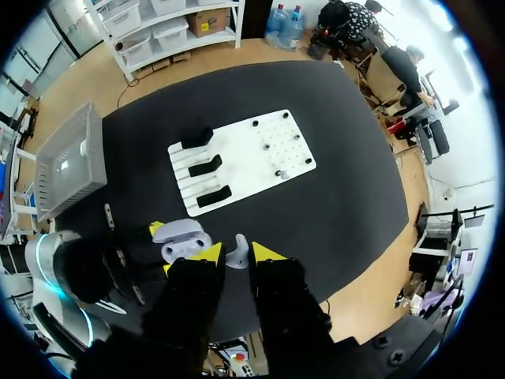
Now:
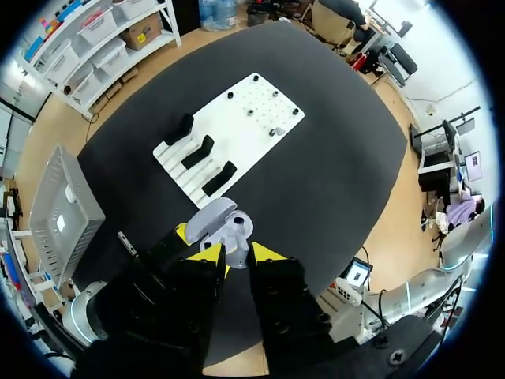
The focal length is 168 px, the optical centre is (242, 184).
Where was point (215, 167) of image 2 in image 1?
[216, 184]
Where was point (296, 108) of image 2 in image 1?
[310, 158]
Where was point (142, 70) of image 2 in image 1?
[194, 57]
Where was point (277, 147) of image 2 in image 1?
[277, 187]
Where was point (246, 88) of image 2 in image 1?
[273, 121]
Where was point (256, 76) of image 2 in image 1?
[287, 113]
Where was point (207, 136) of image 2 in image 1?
[217, 156]
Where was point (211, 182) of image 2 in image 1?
[206, 196]
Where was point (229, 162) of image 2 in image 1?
[227, 186]
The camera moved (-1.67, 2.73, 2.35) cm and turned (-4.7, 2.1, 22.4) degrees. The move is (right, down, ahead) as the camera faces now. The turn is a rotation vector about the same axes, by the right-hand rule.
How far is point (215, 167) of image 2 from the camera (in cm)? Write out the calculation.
In image 1: (216, 184)
Lens distortion: small
Corrected for the turn = (216, 184) rotated by (4.7, -2.1, -22.4) degrees = (209, 182)
Disparity in y = 182 - 167 = 15 px
Pixels from centre = 182 - 184 = -2 px
Depth = (focal length * move down - pixels from centre * move ahead) / disparity = (168 * 2.73 - (-2) * 2.35) / 15 = (458.64 - (-4.7)) / 15 = 463.34 / 15 = 30.9 cm
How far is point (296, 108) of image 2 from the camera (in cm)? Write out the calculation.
In image 1: (310, 158)
Lens distortion: too large to triangulate
Depth by eye ≈ 31.9 cm
